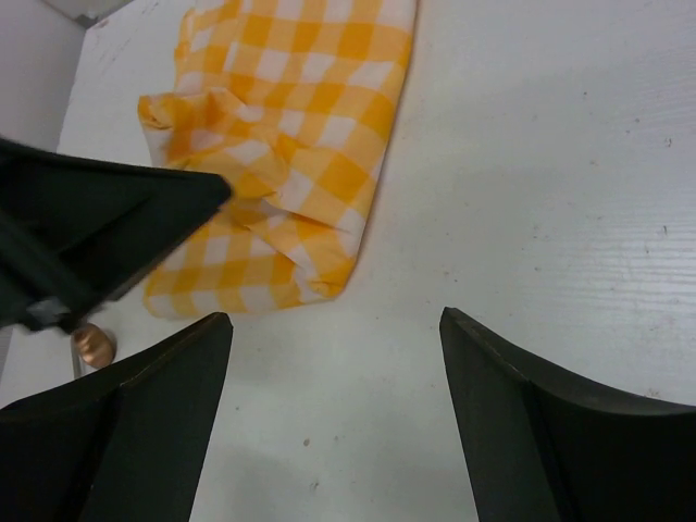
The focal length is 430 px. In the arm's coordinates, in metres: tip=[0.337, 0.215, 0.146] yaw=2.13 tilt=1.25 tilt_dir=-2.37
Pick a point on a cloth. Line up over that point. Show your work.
Cloth: pixel (281, 103)
Spot straight below the gripper: (457, 351)
Gap right in the image ≈ -0.109 m
Gap up in the image ≈ 0.193 m
Image right, in the arm's axes = (cos(yaw), sin(yaw)) = (cos(2.13), sin(2.13)) = (-0.531, 0.848)
Image up, in the arm's axes = (-sin(yaw), cos(yaw)) = (-0.848, -0.531)
Move = gap right * image right + gap up * image up = -0.109 * (-0.531, 0.848) + 0.193 * (-0.848, -0.531) = (-0.106, -0.195) m
New position = tip + move = (0.337, 0.215) + (-0.106, -0.195) = (0.231, 0.020) m
Length of the move = sqrt((-0.106)^2 + (-0.195)^2) = 0.222 m
Already lined up (within 0.02 m)? 0.222 >= 0.02, so no
